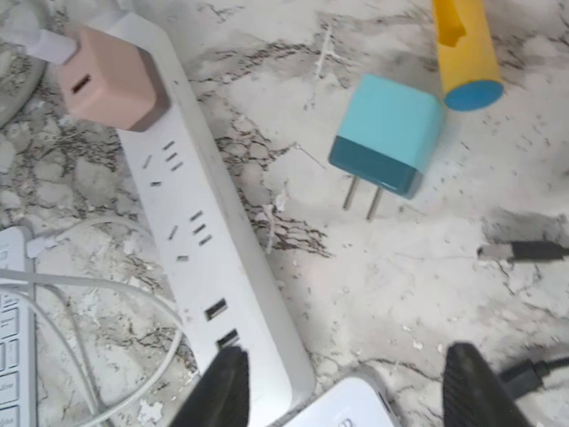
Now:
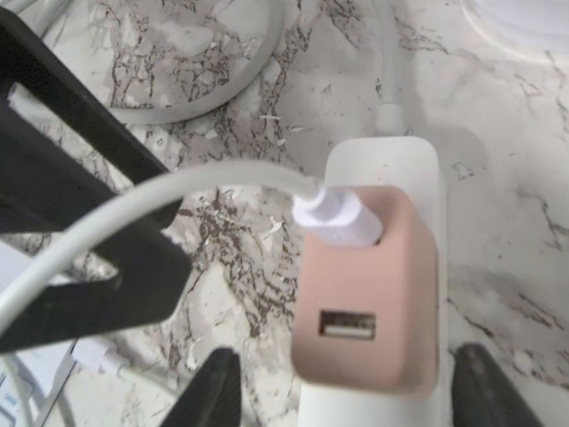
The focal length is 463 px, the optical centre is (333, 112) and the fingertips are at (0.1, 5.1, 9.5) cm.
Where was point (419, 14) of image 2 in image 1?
out of view
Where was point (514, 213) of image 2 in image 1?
[201, 20]
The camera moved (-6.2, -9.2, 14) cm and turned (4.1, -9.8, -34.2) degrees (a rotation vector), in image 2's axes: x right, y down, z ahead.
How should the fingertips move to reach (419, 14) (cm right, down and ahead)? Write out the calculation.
Match in image 1: out of view, so can't triangulate
Estimated depth ≈ 22.2 cm
Right of the camera ≈ 4.1 cm
Down from the camera ≈ -4.4 cm
From the fingertips = (right, down, depth) - fingertips = (4.1, -4.4, 22.2) - (0.1, 5.1, 9.5) = (4.0, -9.5, 12.7) cm
Between the fingers? no
